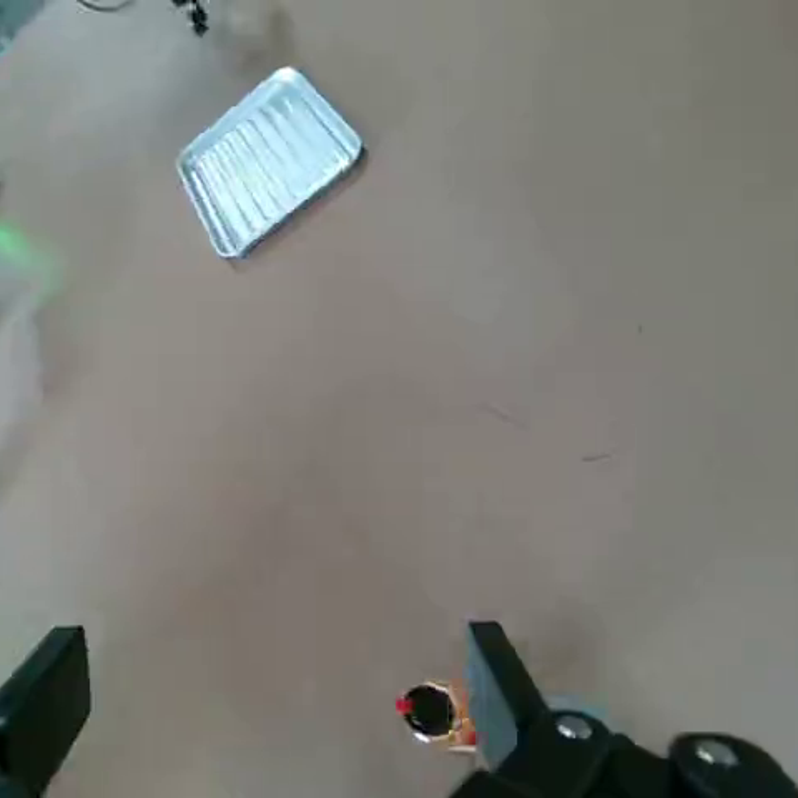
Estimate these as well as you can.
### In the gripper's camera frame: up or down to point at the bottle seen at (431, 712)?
down

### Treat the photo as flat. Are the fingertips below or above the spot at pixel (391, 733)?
above

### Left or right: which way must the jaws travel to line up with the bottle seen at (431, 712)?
right

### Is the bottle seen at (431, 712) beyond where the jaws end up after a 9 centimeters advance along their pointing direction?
yes

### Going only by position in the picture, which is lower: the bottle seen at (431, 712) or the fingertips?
the bottle seen at (431, 712)

